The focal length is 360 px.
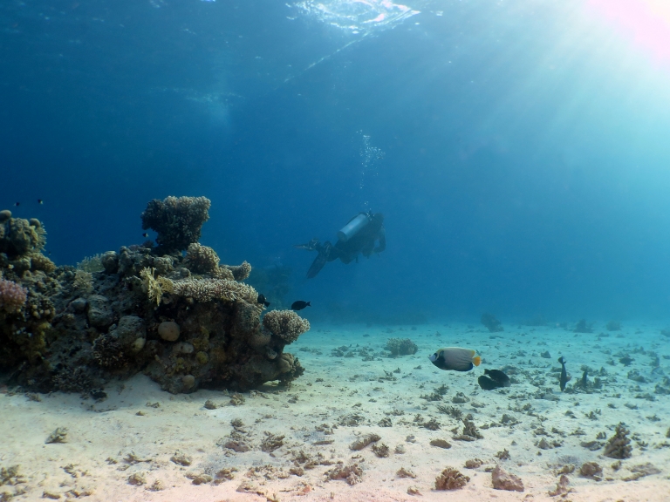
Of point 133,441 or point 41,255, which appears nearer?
point 133,441

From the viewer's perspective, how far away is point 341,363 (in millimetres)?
11718

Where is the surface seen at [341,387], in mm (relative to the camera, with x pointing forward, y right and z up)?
(8577, 176, -3277)

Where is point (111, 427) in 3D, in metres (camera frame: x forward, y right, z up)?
(4.87, -2.96, -2.35)

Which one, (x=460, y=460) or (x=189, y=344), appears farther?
(x=189, y=344)

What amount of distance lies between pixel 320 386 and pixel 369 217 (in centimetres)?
1725

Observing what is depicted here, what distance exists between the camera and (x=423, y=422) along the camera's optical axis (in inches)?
239

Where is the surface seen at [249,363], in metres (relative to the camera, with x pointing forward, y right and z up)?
(7.00, -1.65, -2.19)

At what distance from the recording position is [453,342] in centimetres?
1811

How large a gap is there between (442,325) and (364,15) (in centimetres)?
2354

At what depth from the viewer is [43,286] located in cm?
623

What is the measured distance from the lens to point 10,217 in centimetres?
653

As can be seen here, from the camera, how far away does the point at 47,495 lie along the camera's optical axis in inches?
133

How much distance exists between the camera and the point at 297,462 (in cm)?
432

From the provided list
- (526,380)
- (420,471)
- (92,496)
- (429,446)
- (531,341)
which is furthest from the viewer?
(531,341)

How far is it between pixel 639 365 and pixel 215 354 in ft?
51.2

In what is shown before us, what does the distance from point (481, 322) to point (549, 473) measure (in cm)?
2932

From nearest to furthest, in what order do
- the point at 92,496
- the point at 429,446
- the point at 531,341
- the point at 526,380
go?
the point at 92,496 → the point at 429,446 → the point at 526,380 → the point at 531,341

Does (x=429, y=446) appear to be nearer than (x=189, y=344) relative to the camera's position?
Yes

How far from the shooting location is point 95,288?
675 centimetres

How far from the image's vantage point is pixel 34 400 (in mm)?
5217

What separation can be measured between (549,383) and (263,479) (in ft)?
30.6

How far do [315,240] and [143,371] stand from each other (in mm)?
17557
